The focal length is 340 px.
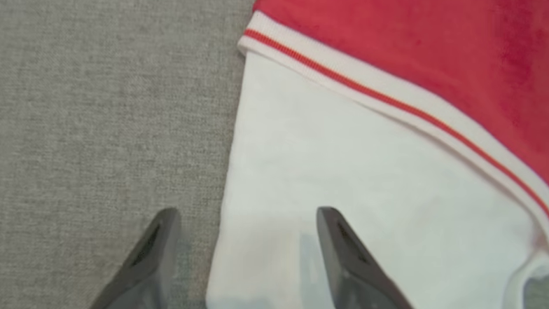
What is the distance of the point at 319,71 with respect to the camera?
142 millimetres

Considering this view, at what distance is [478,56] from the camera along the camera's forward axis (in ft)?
0.486

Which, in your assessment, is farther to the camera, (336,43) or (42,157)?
(336,43)

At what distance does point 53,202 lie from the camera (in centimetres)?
11.8

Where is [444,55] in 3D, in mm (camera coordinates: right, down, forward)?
(69, -40, 147)

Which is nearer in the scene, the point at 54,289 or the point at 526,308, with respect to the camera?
the point at 54,289

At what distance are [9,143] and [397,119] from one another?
5.78 inches

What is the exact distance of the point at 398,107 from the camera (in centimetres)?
13.8

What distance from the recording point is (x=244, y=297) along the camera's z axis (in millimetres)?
116

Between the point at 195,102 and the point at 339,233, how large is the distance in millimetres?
78

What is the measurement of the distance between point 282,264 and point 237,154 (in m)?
0.044

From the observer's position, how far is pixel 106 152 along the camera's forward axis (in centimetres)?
12.6

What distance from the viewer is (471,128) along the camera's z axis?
13.6 cm

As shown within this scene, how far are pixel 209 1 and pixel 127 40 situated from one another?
0.039 metres

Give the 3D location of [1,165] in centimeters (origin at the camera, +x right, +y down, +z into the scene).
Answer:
(-10.0, 0.3, 11.9)

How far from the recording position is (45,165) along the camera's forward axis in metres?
0.121

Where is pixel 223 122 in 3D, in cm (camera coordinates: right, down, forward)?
(-2.0, -1.2, 13.6)

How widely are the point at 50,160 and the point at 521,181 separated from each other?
0.576 feet

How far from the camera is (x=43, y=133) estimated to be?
0.408ft

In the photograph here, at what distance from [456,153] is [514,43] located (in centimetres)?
5.6
